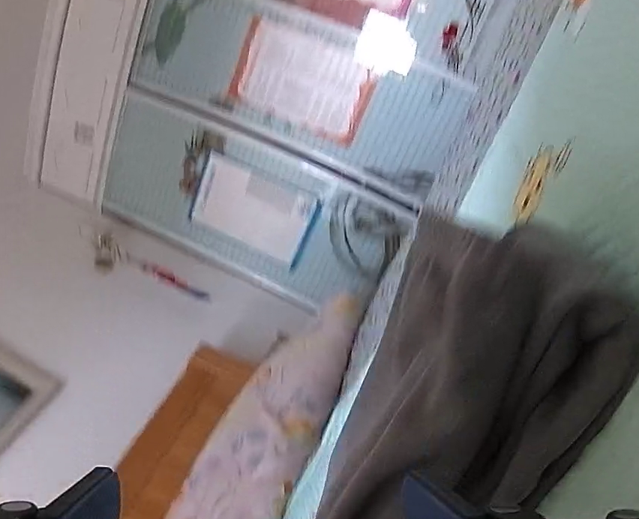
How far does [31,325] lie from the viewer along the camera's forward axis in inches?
83.65

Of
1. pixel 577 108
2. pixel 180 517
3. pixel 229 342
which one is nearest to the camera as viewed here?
pixel 577 108

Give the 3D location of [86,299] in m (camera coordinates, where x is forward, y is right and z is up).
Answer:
(2.381, -1.052, -0.163)

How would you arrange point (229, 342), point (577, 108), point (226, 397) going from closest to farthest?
point (577, 108), point (226, 397), point (229, 342)

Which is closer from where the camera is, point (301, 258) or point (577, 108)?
point (577, 108)

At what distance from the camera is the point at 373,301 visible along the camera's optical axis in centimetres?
186.8

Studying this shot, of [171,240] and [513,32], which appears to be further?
[171,240]

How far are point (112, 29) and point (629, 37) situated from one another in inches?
104.34

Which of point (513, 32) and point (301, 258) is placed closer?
point (513, 32)

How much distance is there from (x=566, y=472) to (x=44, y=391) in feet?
6.775

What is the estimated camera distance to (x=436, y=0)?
7.093 ft

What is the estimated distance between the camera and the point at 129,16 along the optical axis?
2.459 metres

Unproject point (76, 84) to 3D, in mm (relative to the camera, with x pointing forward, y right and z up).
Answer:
(2658, -1246, 964)

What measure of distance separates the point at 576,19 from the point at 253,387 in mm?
1292

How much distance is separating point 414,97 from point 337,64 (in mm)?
363

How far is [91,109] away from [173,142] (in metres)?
0.501

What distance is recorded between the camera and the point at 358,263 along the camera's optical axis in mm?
2771

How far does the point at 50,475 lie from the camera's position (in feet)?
5.350

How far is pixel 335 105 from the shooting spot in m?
2.485

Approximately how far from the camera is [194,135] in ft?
8.824

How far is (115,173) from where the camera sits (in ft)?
9.422

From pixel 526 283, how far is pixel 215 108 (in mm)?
2564

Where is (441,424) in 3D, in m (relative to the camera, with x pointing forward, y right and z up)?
(0.224, 0.052, -0.068)
